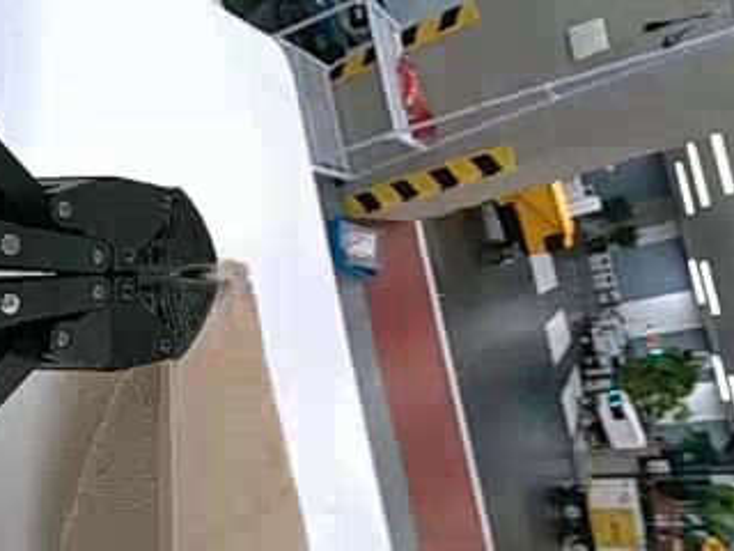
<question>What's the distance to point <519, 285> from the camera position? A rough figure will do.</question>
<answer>547 cm</answer>
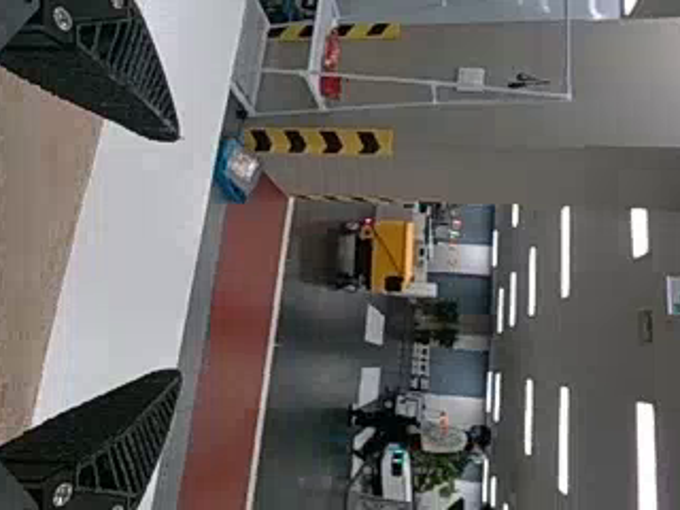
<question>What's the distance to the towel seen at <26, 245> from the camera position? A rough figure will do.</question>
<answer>34 cm</answer>
